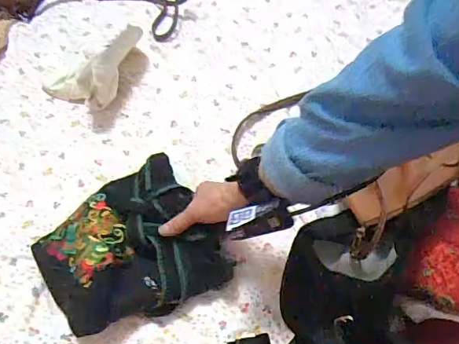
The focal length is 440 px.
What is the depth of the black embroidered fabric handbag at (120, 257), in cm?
58.4
